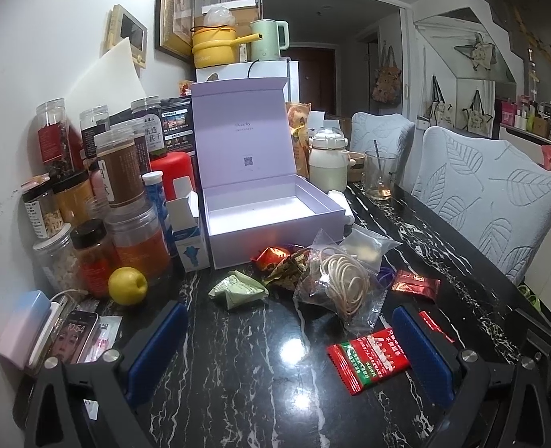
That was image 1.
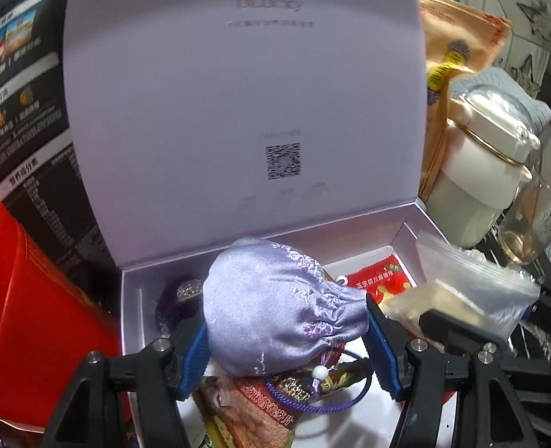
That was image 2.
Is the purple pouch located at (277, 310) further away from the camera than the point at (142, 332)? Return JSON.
{"answer": false}
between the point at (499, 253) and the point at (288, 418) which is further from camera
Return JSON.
{"answer": "point at (499, 253)"}
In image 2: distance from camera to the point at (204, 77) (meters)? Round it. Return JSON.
{"answer_m": 0.10}
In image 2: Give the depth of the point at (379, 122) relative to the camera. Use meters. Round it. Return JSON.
{"answer_m": 0.13}
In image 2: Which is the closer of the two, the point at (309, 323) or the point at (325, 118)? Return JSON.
{"answer": "point at (309, 323)"}
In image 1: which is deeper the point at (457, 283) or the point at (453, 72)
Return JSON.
{"answer": "point at (453, 72)"}
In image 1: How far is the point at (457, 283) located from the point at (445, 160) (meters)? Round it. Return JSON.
{"answer_m": 0.39}
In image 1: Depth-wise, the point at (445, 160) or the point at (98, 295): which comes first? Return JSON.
{"answer": "point at (98, 295)"}
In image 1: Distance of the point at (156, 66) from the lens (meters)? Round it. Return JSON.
{"answer_m": 0.72}
